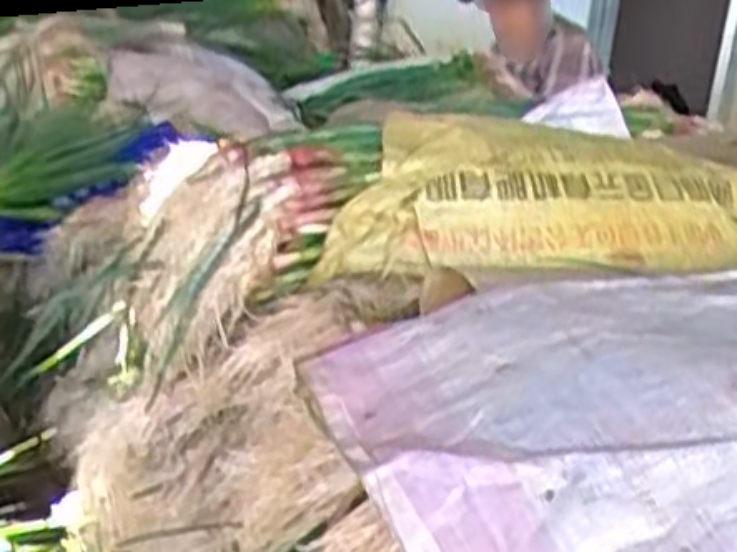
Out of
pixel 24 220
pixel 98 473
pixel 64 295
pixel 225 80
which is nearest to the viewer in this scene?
pixel 98 473

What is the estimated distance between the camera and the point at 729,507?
1.670ft

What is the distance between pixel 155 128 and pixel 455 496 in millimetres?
1416

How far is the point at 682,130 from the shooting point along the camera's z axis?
196.2 cm

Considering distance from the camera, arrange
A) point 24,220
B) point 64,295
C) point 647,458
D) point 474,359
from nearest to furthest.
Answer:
point 647,458 < point 474,359 < point 64,295 < point 24,220

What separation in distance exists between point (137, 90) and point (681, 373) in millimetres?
1312

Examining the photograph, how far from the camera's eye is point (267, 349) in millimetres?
880

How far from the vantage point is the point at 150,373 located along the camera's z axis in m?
0.965

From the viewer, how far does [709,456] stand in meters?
0.528

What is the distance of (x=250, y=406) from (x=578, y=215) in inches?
13.05

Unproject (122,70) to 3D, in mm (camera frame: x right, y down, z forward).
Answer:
(-391, -326, 1643)

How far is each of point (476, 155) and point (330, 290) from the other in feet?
0.567

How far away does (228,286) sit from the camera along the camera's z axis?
90.1 cm

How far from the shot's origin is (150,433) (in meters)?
0.971

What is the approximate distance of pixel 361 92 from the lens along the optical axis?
6.788 ft

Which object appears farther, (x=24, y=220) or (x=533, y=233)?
(x=24, y=220)

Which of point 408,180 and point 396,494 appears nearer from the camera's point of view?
point 396,494

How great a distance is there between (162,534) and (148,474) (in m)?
0.083

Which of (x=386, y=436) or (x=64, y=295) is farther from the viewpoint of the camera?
(x=64, y=295)

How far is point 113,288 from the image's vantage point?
4.079 feet

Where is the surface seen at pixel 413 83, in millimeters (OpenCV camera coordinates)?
(93, -400, 2174)

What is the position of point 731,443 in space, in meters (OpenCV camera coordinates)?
(0.184, 0.085, 0.533)

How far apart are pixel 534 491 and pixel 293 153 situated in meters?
0.470
